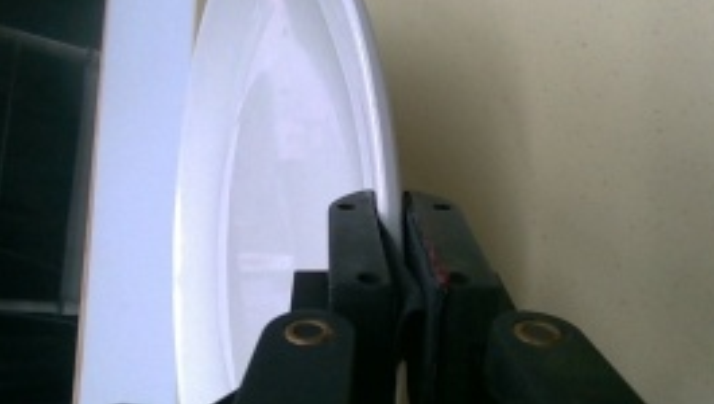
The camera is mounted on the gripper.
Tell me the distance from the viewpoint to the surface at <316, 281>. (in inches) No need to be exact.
about 4 inches
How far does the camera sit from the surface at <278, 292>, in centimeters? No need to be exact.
about 21 centimeters
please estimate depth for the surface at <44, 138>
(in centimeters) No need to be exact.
about 158 centimeters
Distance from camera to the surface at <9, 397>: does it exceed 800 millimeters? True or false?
true
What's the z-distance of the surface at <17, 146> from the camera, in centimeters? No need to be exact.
about 153 centimeters
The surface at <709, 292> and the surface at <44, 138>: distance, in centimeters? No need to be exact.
about 174 centimeters
